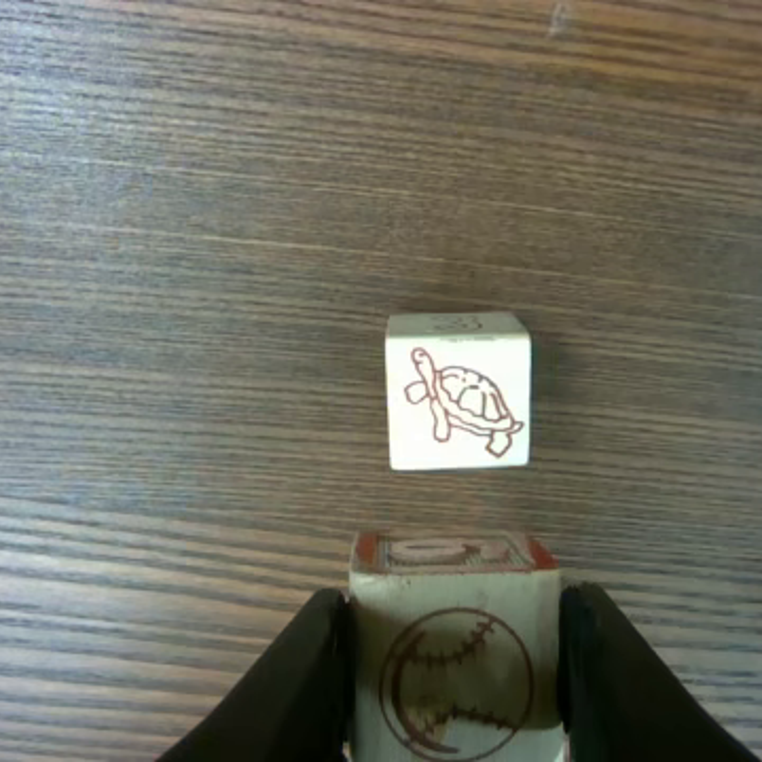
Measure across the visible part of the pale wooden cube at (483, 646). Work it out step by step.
True size ≈ 2.7 cm
Edge pixels: (359, 648), (558, 646)
Size in the image = √((558 − 359)² + (648 − 646)²) = 199 px
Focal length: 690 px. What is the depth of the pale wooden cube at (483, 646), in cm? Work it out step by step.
Depth = focal length × true size ÷ size in the image = 690 × 2.7 ÷ 199 = 9.4 cm
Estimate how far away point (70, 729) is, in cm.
19.5
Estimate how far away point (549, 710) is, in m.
0.093
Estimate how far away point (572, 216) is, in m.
0.165
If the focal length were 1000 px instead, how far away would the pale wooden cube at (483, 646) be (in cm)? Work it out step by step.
Depth = focal length × true size ÷ size in the image = 1000 × 2.7 ÷ 199 = 13.6 cm
